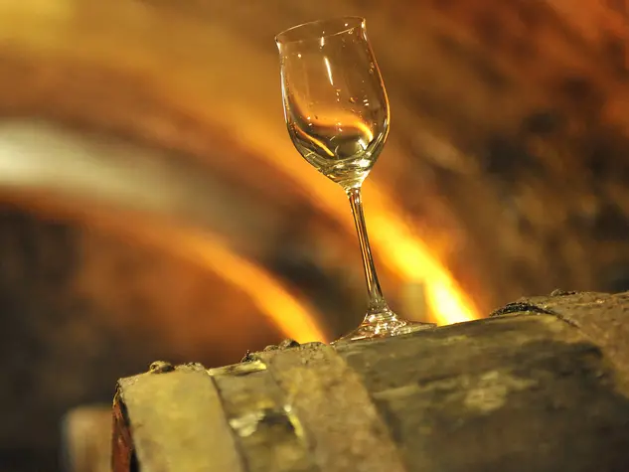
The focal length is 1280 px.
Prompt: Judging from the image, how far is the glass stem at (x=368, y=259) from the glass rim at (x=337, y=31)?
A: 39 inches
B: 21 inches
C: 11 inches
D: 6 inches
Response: D

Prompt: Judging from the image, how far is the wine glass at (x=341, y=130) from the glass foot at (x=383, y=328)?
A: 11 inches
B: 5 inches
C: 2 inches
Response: B

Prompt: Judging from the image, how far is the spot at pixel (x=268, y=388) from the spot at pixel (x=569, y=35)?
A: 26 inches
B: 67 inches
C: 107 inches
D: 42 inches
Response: A

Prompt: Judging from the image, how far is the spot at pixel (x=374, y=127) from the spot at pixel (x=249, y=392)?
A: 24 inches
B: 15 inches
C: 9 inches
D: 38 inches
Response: C

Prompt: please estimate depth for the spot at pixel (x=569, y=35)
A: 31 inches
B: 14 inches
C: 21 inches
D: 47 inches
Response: D

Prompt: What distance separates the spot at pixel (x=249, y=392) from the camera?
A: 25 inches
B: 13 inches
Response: A

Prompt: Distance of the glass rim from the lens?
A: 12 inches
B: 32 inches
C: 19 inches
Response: B

